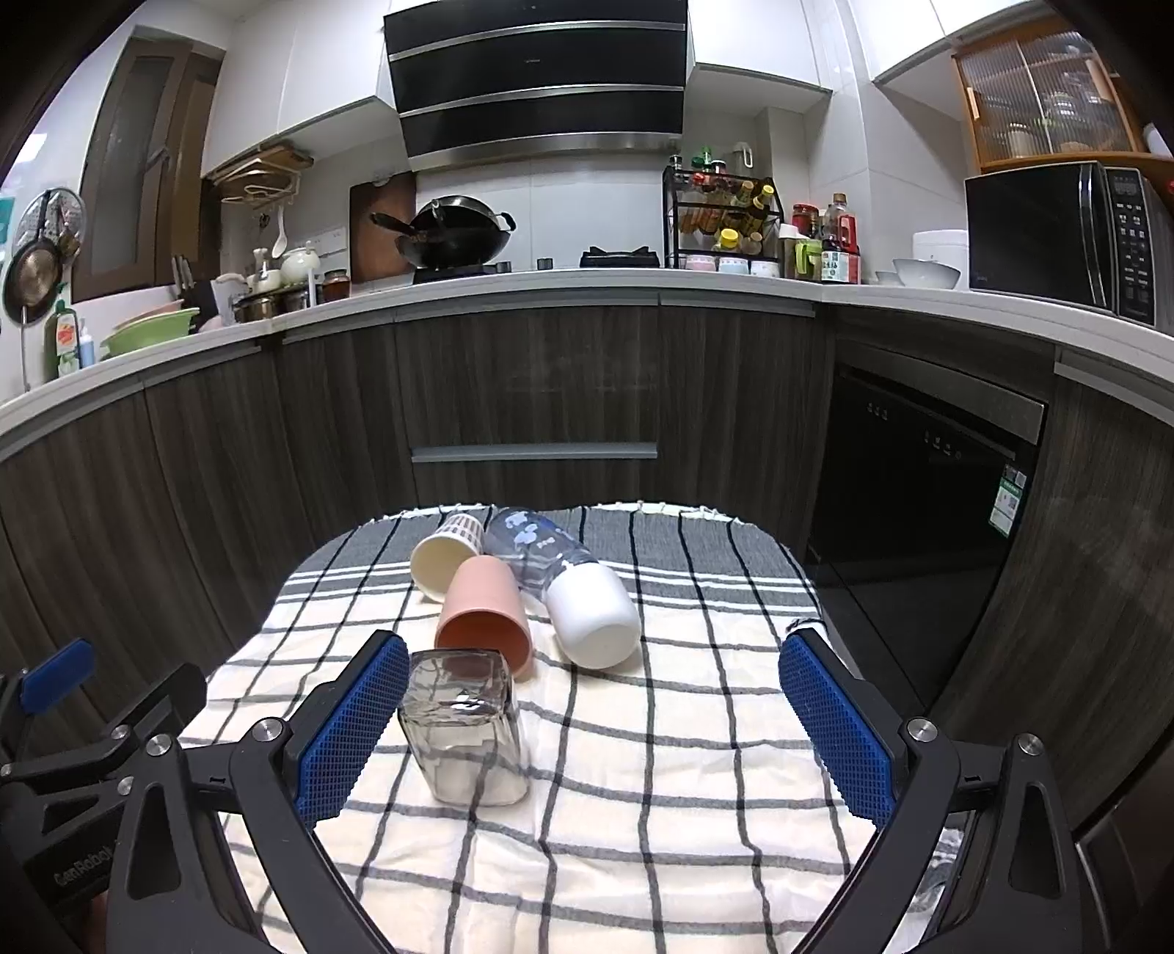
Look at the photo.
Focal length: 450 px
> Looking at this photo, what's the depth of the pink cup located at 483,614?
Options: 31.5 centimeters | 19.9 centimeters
31.5 centimeters
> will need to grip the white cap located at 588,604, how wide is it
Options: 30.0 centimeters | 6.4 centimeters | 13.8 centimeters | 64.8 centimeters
6.4 centimeters
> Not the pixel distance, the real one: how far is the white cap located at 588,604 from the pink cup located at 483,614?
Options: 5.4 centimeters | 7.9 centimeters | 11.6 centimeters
7.9 centimeters
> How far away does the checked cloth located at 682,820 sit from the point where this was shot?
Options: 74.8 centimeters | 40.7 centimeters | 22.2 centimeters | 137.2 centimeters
22.2 centimeters
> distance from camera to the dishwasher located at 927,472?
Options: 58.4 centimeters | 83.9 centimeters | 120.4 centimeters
58.4 centimeters
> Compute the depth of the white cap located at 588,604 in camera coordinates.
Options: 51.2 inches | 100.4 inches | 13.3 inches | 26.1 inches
13.3 inches
